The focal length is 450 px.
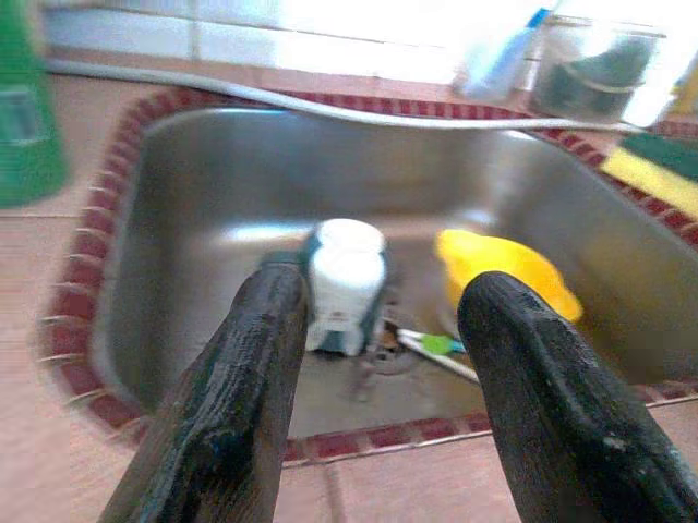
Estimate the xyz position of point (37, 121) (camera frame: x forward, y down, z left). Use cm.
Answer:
(20.4, -6.6, 14.6)

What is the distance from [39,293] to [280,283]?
135mm

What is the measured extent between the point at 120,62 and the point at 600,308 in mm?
483

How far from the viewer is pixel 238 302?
0.091m

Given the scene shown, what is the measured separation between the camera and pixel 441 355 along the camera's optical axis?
383mm

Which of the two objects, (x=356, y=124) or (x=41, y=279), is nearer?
(x=41, y=279)

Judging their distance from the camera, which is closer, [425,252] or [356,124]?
[356,124]

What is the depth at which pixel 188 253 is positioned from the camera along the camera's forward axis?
0.381 metres

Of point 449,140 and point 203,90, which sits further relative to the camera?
point 449,140

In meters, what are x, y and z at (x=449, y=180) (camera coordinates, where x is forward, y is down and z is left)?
(0.479, -0.089, -0.108)

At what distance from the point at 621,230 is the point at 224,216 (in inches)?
14.05

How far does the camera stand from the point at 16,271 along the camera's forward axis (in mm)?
183

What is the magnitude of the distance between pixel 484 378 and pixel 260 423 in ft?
0.169

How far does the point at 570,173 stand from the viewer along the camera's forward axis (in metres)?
0.429

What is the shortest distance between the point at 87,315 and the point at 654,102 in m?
0.575

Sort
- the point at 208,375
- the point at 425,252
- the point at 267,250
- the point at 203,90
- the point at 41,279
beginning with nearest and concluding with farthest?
the point at 208,375, the point at 41,279, the point at 203,90, the point at 267,250, the point at 425,252

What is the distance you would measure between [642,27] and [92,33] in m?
0.549

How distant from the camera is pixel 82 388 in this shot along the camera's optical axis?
0.490 ft

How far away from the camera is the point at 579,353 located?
70mm

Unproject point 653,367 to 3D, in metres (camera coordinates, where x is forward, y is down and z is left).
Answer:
(0.359, 0.087, -0.249)

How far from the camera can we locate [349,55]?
1.510 feet

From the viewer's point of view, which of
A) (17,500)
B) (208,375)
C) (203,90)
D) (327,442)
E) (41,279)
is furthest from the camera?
(203,90)

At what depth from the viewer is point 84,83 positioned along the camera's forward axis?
1.108 ft
